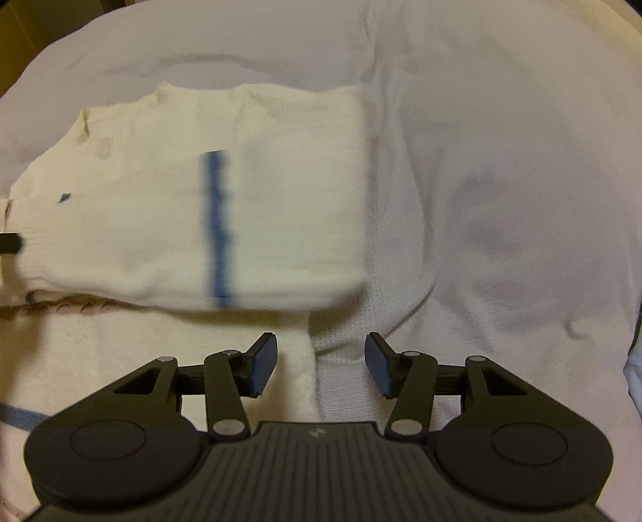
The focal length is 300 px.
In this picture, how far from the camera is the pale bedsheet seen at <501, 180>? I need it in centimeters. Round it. The camera sees the pale bedsheet seen at <501, 180> at a depth of 19 cm.
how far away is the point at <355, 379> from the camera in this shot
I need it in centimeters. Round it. Looking through the camera, the point at <355, 379> is about 15 cm away.
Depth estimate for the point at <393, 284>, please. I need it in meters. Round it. The range from the camera to the point at <393, 284> is 0.17 m.
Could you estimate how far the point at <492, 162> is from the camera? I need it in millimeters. In camera coordinates, the point at <492, 162> has a depth of 192 mm.
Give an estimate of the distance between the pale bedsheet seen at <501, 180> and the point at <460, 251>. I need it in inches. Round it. Between the pale bedsheet seen at <501, 180> and the point at <460, 251>, the distance is 3 in.
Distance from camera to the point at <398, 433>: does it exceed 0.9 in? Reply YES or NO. YES
